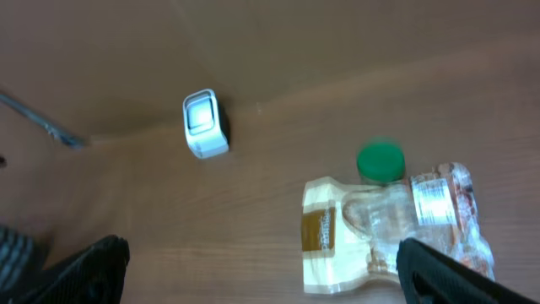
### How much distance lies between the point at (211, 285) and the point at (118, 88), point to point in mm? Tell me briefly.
Around 579 millimeters, point to point.

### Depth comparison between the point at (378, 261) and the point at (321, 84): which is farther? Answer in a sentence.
My answer is the point at (321, 84).

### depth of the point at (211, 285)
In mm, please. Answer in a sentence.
I'd estimate 474 millimeters.

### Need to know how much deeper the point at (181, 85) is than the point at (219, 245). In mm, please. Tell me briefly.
Around 202 millimeters, I think.

